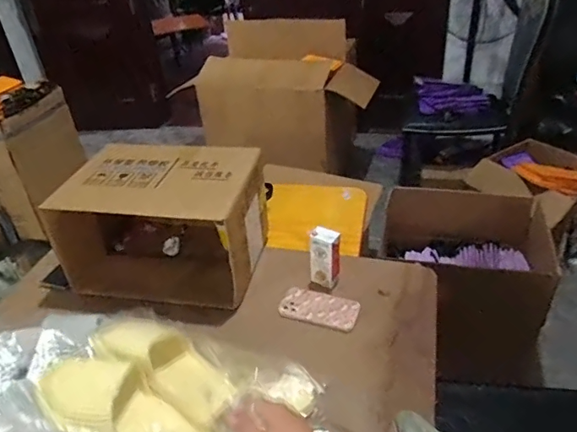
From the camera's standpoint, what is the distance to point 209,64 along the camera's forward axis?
2043 millimetres

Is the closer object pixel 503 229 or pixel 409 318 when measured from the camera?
pixel 409 318

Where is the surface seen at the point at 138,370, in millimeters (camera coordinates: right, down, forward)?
(-209, 215, 660)

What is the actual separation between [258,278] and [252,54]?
149.0 centimetres

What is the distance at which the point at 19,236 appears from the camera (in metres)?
2.012

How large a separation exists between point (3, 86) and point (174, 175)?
131.2 centimetres

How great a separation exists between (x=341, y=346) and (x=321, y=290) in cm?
12.3

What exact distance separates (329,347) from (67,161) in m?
1.484

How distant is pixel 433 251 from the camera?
150.9cm

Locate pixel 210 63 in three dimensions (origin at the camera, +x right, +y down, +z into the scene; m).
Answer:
(-0.333, -0.654, 2.041)

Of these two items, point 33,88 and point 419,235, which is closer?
point 419,235

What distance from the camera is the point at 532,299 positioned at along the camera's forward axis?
1141 millimetres

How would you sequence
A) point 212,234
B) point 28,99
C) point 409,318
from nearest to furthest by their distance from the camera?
1. point 409,318
2. point 212,234
3. point 28,99

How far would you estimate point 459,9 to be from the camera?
2005mm

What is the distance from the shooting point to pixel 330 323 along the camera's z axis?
92.0 cm

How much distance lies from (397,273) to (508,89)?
4.065 feet

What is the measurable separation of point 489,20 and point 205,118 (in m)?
1.260

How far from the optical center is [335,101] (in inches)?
92.53

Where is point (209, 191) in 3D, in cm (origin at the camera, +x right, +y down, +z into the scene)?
(-17.5, -5.5, 104.7)

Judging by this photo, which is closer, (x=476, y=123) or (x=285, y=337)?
(x=285, y=337)

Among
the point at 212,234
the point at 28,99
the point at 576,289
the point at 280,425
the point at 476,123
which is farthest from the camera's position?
the point at 476,123

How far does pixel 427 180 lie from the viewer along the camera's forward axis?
6.888ft

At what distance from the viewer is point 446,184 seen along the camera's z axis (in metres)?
2.031
